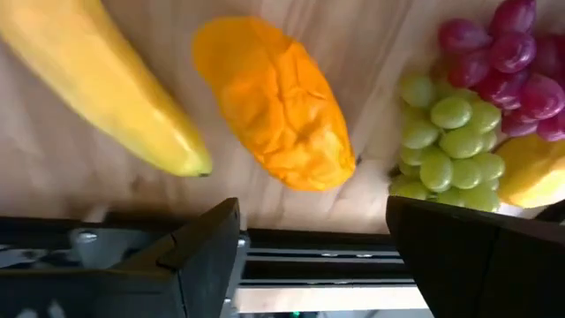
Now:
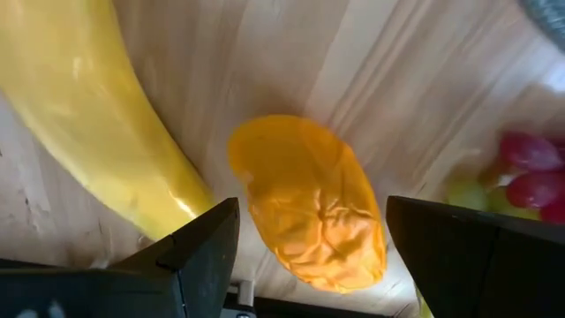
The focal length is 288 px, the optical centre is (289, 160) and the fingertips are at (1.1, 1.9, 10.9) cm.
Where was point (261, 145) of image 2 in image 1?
[219, 41]
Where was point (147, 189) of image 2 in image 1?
[126, 101]
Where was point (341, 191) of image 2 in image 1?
[295, 73]
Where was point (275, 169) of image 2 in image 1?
[234, 59]
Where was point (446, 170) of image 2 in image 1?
[397, 74]
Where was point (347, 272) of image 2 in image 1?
[314, 159]
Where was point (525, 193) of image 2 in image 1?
[462, 73]
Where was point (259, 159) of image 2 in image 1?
[219, 54]
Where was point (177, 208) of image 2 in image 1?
[156, 120]
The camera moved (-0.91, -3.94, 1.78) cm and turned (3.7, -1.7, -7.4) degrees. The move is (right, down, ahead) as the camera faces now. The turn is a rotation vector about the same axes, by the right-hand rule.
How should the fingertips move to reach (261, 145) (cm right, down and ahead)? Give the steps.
Match in image 1: (219, 41)
Lens distortion: small
Corrected for the turn = (219, 41) rotated by (-3.7, 1.7, 7.4) degrees = (244, 56)
Shift in y = 56 - 145 = -89 px
Pixels from centre = 56 - 160 = -104 px
Depth = (focal length * move down - pixels from centre * move ahead) / shift = (288 * (-3.94) - (-104) * 1.78) / (-89) = (-1134.72 - (-185.12)) / (-89) = -949.6 / (-89) = 10.7 cm
Right of the camera = (x - centre x) * depth / focal length = (261 - 289) * 10.7 / 288 = -1.0 cm
Down from the camera = (y - centre y) * depth / focal length = (145 - 160) * 10.7 / 288 = -0.6 cm
Offset = (right, down, depth) - fingertips = (-1.0, -0.6, 10.7) - (1.1, 1.9, 10.9) = (-2.1, -2.5, -0.2) cm
Would the fingertips close on that exact spot? no
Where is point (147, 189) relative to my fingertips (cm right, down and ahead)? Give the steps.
Match in image 1: (126, 101)
Lens distortion: small
Corrected for the turn = (126, 101) rotated by (-3.7, 1.7, 7.4) degrees = (147, 102)
Shift in y = 102 - 189 = -87 px
Pixels from centre = 102 - 160 = -58 px
Depth = (focal length * move down - pixels from centre * move ahead) / shift = (288 * (-3.94) - (-58) * 1.78) / (-87) = (-1134.72 - (-103.24)) / (-87) = -1031.48 / (-87) = 11.9 cm
Right of the camera = (x - centre x) * depth / focal length = (147 - 289) * 11.9 / 288 = -5.9 cm
Down from the camera = (y - centre y) * depth / focal length = (189 - 160) * 11.9 / 288 = 1.2 cm
Offset = (right, down, depth) - fingertips = (-5.9, 1.2, 11.9) - (1.1, 1.9, 10.9) = (-7.0, -0.7, 1.0) cm
Would the fingertips close on that exact spot? no
